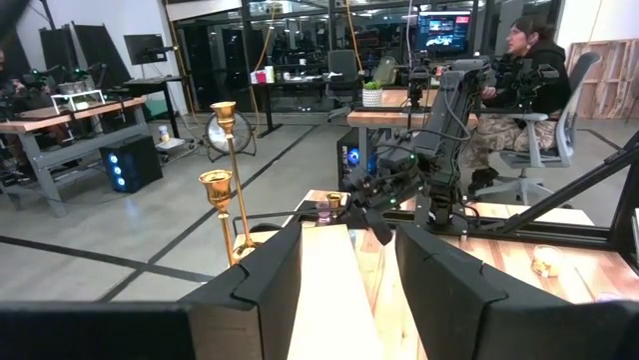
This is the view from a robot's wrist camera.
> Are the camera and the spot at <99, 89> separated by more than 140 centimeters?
Yes
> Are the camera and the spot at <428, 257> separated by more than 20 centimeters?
No
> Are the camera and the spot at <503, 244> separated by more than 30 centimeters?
Yes
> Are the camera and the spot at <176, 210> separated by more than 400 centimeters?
No
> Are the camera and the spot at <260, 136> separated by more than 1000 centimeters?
No
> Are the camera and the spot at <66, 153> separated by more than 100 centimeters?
Yes
